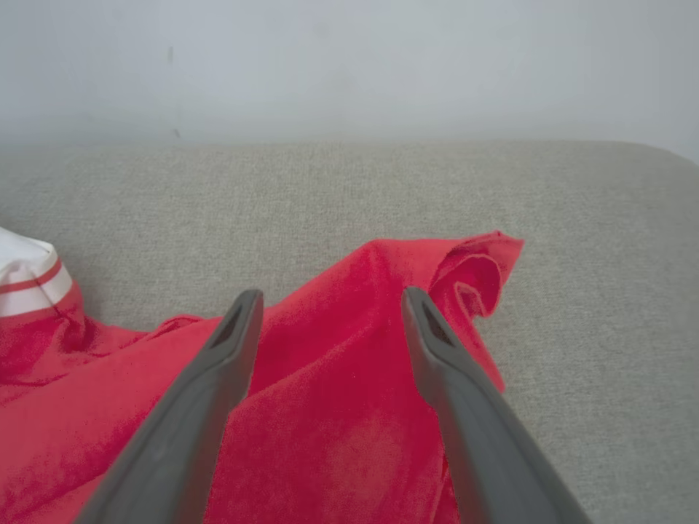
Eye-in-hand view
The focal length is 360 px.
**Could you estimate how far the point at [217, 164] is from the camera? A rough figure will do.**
11 in

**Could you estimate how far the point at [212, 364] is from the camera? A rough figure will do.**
3 in

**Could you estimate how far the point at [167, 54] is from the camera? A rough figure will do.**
14 in

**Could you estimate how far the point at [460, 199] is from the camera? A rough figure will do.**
10 in

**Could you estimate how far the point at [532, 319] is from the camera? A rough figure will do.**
8 in

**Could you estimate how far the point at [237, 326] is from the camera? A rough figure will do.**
4 in

